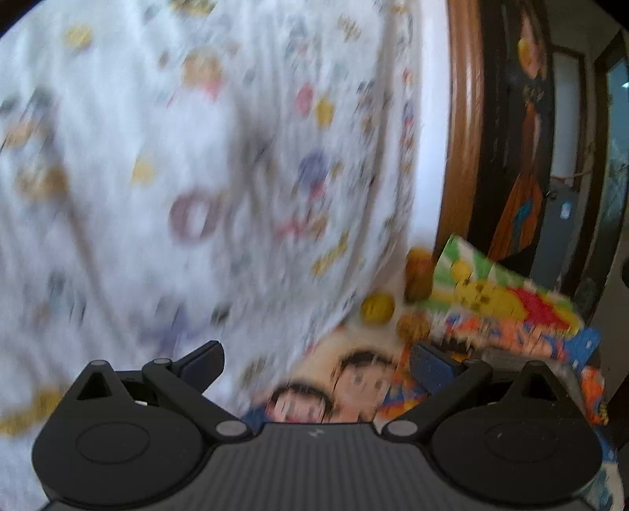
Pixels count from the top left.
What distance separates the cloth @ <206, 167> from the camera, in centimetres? 16.1 centimetres.
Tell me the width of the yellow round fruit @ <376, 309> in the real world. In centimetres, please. 5.6 centimetres wide.
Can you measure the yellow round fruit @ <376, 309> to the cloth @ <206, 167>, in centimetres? About 35.9 centimetres apart.
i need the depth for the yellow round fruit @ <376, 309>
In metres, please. It's roughly 0.457 metres from the lens.
